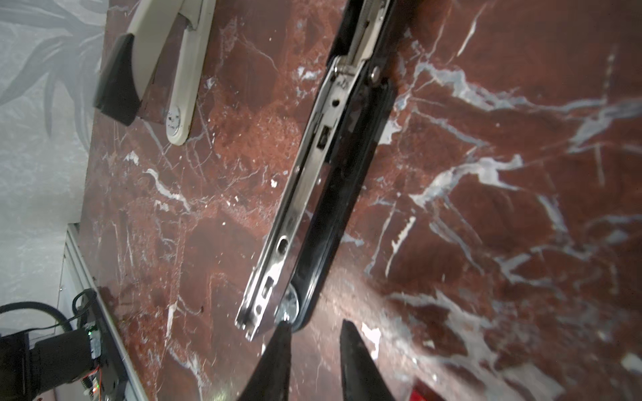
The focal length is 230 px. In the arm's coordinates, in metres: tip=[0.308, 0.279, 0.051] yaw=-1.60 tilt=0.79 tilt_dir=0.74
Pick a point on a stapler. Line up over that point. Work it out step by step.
Stapler: pixel (130, 65)
Where the gripper would land: (351, 301)
Error right in the image ~ -0.163 m
Error up in the image ~ 0.160 m
Image right, in the arm's axes = (cos(yaw), sin(yaw)) = (cos(-1.60), sin(-1.60)) = (-0.029, -1.000)
Image up, in the arm's axes = (-sin(yaw), cos(yaw)) = (1.000, -0.029)
Move = error right * image right + error up * image up = -0.163 * (-0.029, -1.000) + 0.160 * (1.000, -0.029) = (0.165, 0.158) m
Target = tip + move = (0.308, 0.279) + (0.165, 0.158) = (0.473, 0.437) m
Distance to move = sqrt(0.165**2 + 0.158**2) = 0.228 m
Lined up to begin with (within 0.02 m)? 0.228 >= 0.02, so no
